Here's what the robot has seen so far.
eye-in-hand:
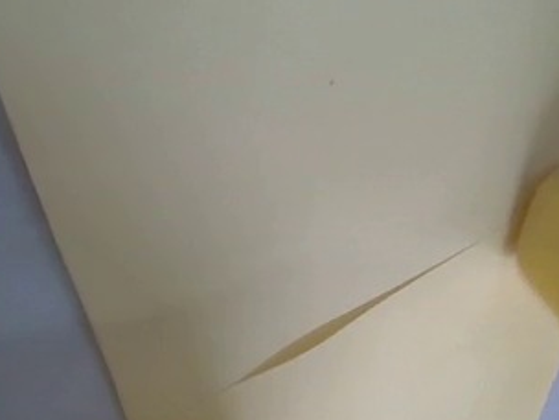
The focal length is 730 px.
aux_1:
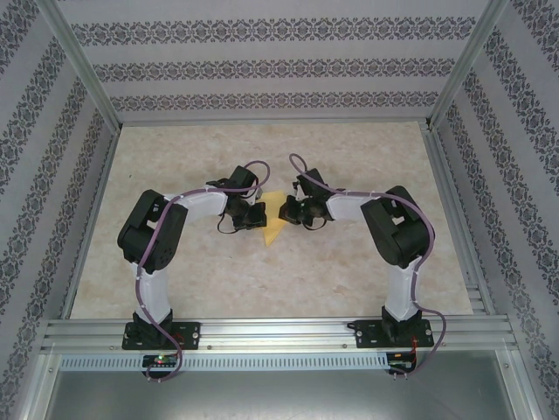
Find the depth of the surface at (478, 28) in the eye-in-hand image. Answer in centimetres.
Approx. 9.2 centimeters
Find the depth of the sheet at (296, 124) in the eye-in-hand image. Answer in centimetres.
Approx. 8.2 centimeters
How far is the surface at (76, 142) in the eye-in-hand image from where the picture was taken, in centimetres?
Approx. 6.9 centimeters
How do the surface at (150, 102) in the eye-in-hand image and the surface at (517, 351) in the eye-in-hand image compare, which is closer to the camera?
The surface at (150, 102) in the eye-in-hand image
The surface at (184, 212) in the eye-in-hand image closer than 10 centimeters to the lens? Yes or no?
Yes
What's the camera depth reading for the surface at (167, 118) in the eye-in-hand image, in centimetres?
Approx. 7.3 centimeters
